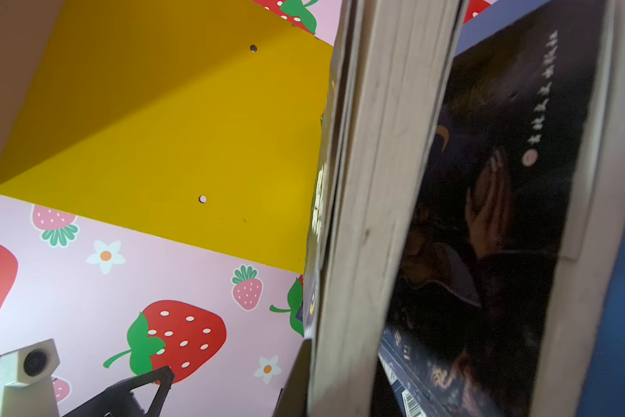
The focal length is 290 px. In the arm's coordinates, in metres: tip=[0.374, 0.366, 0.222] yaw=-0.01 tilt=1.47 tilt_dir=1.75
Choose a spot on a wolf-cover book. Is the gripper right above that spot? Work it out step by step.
Wolf-cover book: at (378, 208)
Spot straight below the gripper: (438, 382)
Offset right in the picture ≈ 0.057 m (measured in the arm's xy plane; from this camera angle, the point appears left of the landing spot)
Offset up in the picture ≈ 0.001 m
Picture right, in the arm's axes = (cos(yaw), sin(yaw)) = (cos(-0.01), sin(-0.01)) = (1.000, -0.010)
Picture up, in the arm's axes = (-sin(yaw), cos(yaw)) = (0.010, 1.000)
Move = offset right × picture right + offset up × picture up = 0.057 × (1.000, -0.010) + 0.001 × (0.010, 1.000) = (0.057, 0.000) m
Goal = tip + move = (0.374, 0.366) + (0.057, 0.000) = (0.431, 0.366) m
Length of the move = √(0.057² + 0.000²) = 0.057 m
Lined up (within 0.02 m)? 0.057 ≥ 0.02, so no
